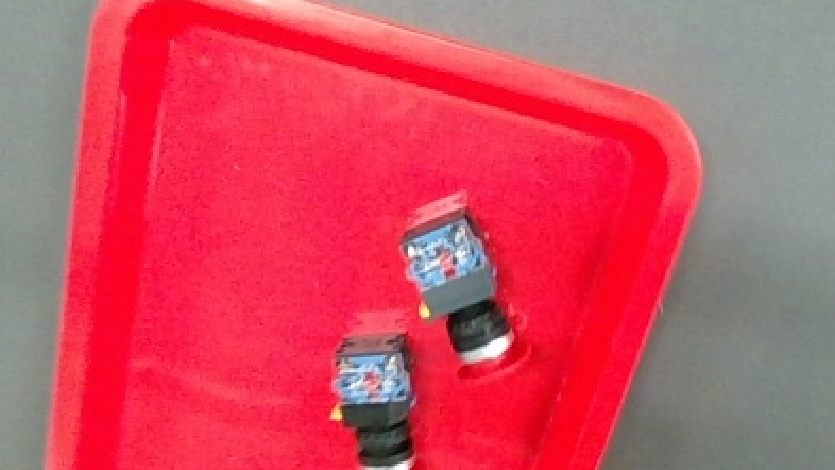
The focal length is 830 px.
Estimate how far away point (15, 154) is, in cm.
37.6
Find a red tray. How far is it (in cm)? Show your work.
Pixel: (266, 135)
Edges: (69, 265), (615, 419)
Apparent size = √((615 − 69)² + (419 − 265)²) = 567 px
Real size ≈ 26.0 cm
Distance = focal length × real size / apparent size = 830 × 26.0 / 567 = 38.1 cm
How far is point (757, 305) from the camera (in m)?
0.396
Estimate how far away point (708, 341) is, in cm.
40.3
